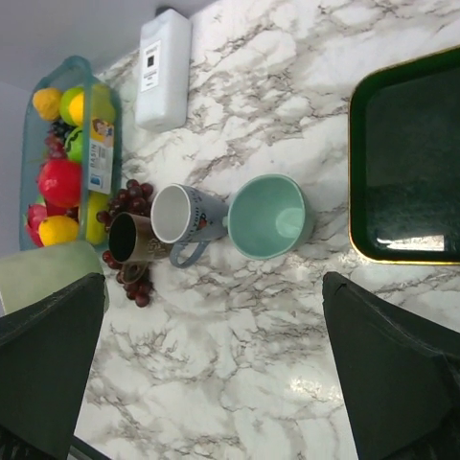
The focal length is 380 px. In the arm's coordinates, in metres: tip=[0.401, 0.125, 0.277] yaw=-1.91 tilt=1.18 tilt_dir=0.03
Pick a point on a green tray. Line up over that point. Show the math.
Green tray: at (441, 170)
Spot straight below the gripper: (409, 288)
Offset right in the picture ≈ 0.038 m
Offset up in the picture ≈ 0.103 m
Picture right, in the arm's axes = (cos(yaw), sin(yaw)) = (cos(-1.91), sin(-1.91)) = (-0.333, -0.943)
Picture up, in the arm's axes = (-sin(yaw), cos(yaw)) = (0.943, -0.333)
Move = offset right × picture right + offset up × picture up = 0.038 × (-0.333, -0.943) + 0.103 × (0.943, -0.333) = (0.084, -0.070) m
Goal = tip + move = (0.401, 0.125) + (0.084, -0.070) = (0.485, 0.055) m
Distance to move = √(0.084² + (-0.070)²) = 0.109 m
Lined up to begin with (within 0.02 m)? 0.109 ≥ 0.02, so no
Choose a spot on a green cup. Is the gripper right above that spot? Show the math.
Green cup: at (270, 216)
Spot straight below the gripper: (409, 288)
Offset right in the picture ≈ -0.137 m
Offset up in the picture ≈ 0.085 m
Picture right, in the arm's axes = (cos(yaw), sin(yaw)) = (cos(-1.91), sin(-1.91)) = (-0.333, -0.943)
Picture up, in the arm's axes = (-sin(yaw), cos(yaw)) = (0.943, -0.333)
Move = offset right × picture right + offset up × picture up = -0.137 × (-0.333, -0.943) + 0.085 × (0.943, -0.333) = (0.126, 0.101) m
Goal = tip + move = (0.401, 0.125) + (0.126, 0.101) = (0.527, 0.226) m
Distance to move = √(0.126² + 0.101²) = 0.161 m
Lined up (within 0.02 m)? 0.161 ≥ 0.02, so no
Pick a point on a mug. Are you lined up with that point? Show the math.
Mug: at (192, 225)
Spot straight below the gripper: (409, 288)
Offset right in the picture ≈ -0.196 m
Offset up in the picture ≈ 0.073 m
Picture right, in the arm's axes = (cos(yaw), sin(yaw)) = (cos(-1.91), sin(-1.91)) = (-0.333, -0.943)
Picture up, in the arm's axes = (-sin(yaw), cos(yaw)) = (0.943, -0.333)
Move = offset right × picture right + offset up × picture up = -0.196 × (-0.333, -0.943) + 0.073 × (0.943, -0.333) = (0.134, 0.161) m
Goal = tip + move = (0.401, 0.125) + (0.134, 0.161) = (0.535, 0.286) m
Distance to move = √(0.134² + 0.161²) = 0.209 m
Lined up (within 0.02 m)? 0.209 ≥ 0.02, so no
